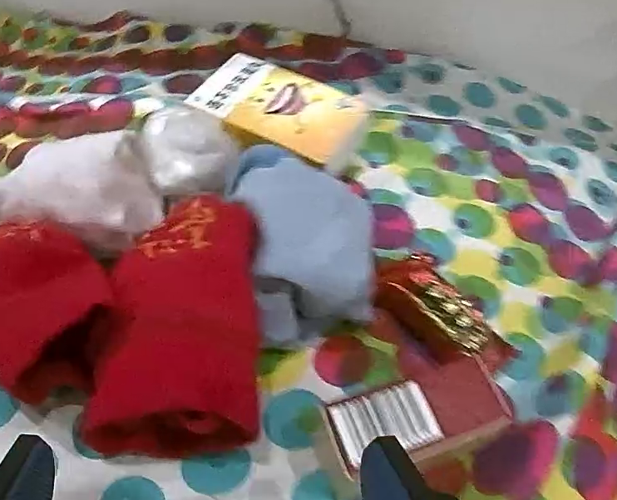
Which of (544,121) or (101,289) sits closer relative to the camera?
(101,289)

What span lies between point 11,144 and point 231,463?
0.814ft

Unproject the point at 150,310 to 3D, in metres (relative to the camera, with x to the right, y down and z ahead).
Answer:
(-0.050, 0.019, 0.157)

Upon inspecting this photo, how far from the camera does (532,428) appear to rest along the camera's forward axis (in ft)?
0.56

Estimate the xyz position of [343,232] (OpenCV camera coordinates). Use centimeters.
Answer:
(1.4, -0.7, 19.5)

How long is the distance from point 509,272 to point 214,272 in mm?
149

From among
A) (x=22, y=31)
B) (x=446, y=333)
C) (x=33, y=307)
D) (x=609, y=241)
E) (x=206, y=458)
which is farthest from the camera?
(x=22, y=31)

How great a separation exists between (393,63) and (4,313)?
303 mm

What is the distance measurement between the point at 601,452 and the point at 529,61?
10.70 inches

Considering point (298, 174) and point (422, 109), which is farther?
point (422, 109)

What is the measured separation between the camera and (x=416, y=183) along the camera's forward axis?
274 mm

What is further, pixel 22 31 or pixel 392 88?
pixel 22 31

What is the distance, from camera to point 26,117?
0.30m

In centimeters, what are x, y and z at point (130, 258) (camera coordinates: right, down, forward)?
(-6.4, 0.3, 17.7)

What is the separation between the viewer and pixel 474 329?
0.19m

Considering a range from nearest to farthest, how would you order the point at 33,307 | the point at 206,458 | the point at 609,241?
the point at 33,307 → the point at 206,458 → the point at 609,241

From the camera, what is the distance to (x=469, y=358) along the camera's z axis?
17.5cm

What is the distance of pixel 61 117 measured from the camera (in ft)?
0.98

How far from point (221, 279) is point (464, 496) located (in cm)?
11.5

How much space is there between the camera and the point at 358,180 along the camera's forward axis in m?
0.27

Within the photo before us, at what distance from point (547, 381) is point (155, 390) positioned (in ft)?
0.51

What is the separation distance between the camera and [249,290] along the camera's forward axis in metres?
0.17

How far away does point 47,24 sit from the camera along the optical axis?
0.38 metres
